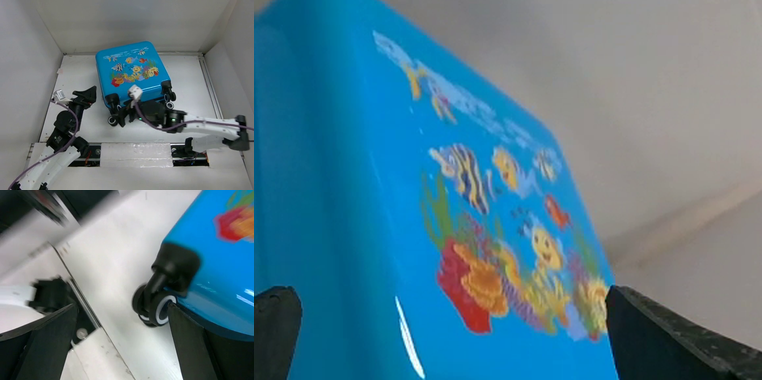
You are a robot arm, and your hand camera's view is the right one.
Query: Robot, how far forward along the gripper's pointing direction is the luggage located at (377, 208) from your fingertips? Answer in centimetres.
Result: 11
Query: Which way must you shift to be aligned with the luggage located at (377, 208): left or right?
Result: left
